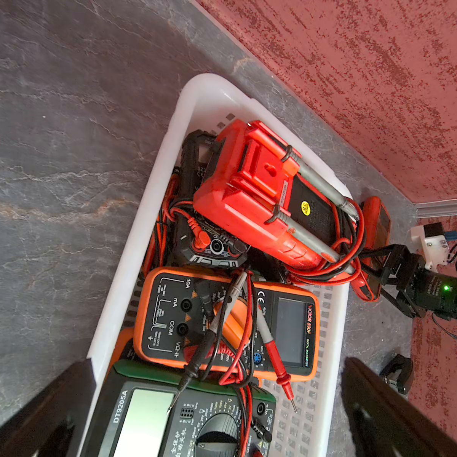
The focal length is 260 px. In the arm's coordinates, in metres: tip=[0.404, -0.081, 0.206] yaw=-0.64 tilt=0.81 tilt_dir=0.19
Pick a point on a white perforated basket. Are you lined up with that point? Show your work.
White perforated basket: at (211, 102)
Going straight down, the gripper lands at: (101, 299)
Error right in the image: about 0.062 m
Error up in the image: about 0.163 m
Image right, in the arm's axes = (cos(yaw), sin(yaw)) = (cos(-0.64), sin(-0.64)) = (0.802, -0.597)
Image up, in the arm's axes = (-sin(yaw), cos(yaw)) = (0.597, 0.802)
Move = error right * image right + error up * image up = 0.062 * (0.802, -0.597) + 0.163 * (0.597, 0.802) = (0.147, 0.094) m
New position = tip + move = (0.404, -0.081) + (0.147, 0.094) = (0.551, 0.013) m
Distance to move = sqrt(0.147^2 + 0.094^2) = 0.174 m
Lined up (within 0.02 m)? 0.174 >= 0.02, so no
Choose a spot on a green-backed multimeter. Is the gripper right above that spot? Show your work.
Green-backed multimeter: at (133, 427)
Going straight down, the gripper lands at: (101, 299)
Error right in the image: about 0.009 m
Error up in the image: about -0.077 m
Image right, in the arm's axes = (cos(yaw), sin(yaw)) = (cos(-0.64), sin(-0.64)) = (0.802, -0.597)
Image up, in the arm's axes = (-sin(yaw), cos(yaw)) = (0.597, 0.802)
Move = error right * image right + error up * image up = 0.009 * (0.802, -0.597) + (-0.077) * (0.597, 0.802) = (-0.039, -0.067) m
New position = tip + move = (0.404, -0.081) + (-0.039, -0.067) = (0.365, -0.148) m
Distance to move = sqrt((-0.039)^2 + (-0.067)^2) = 0.078 m
Lined up (within 0.02 m)? 0.078 >= 0.02, so no
